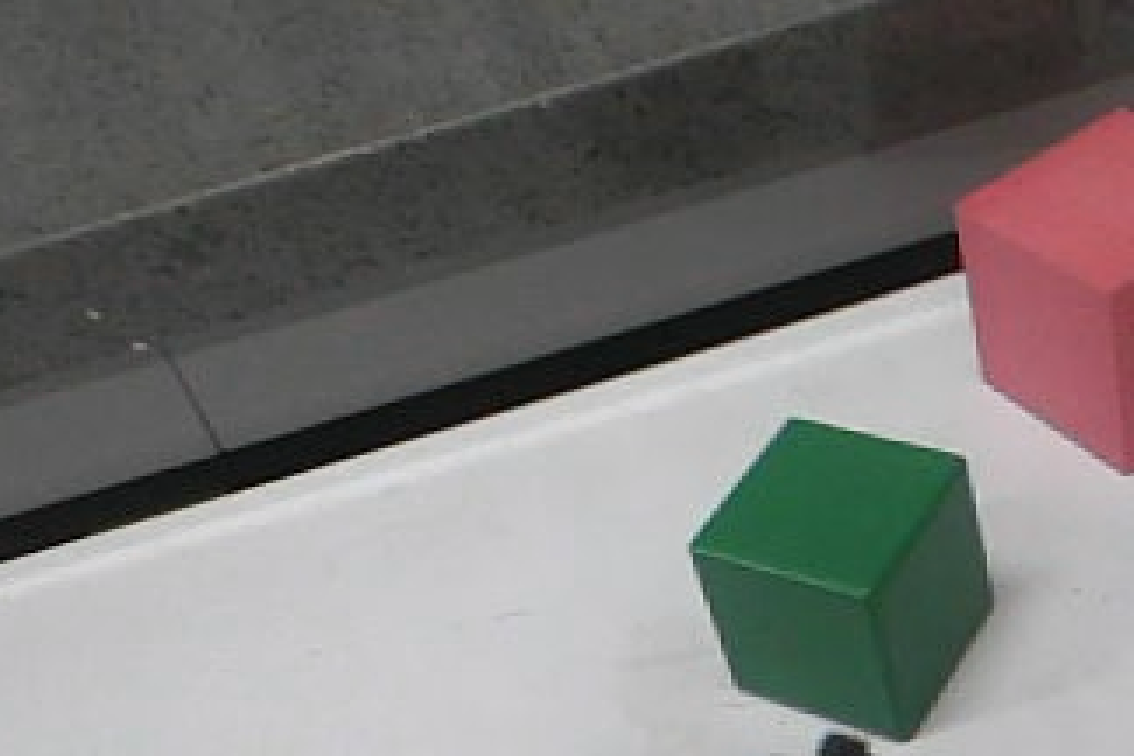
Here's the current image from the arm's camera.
Ignore everything else; how wide is the green cube at (841,558)? 0.070 meters.
depth of the green cube at (841,558) 0.373 meters.
